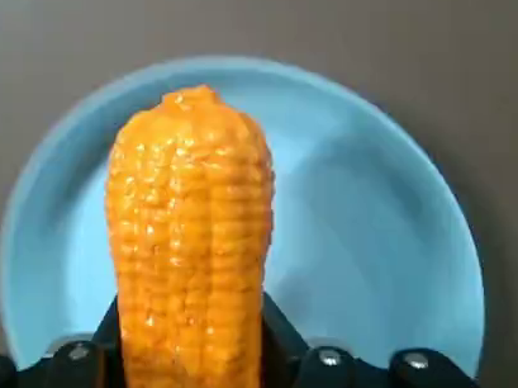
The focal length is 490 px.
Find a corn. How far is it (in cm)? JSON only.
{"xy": [188, 236], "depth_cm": 11.5}
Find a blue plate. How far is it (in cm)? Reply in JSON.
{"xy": [385, 246], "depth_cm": 18.9}
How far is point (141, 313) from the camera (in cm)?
11.8
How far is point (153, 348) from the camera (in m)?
0.12
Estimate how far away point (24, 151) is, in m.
0.21
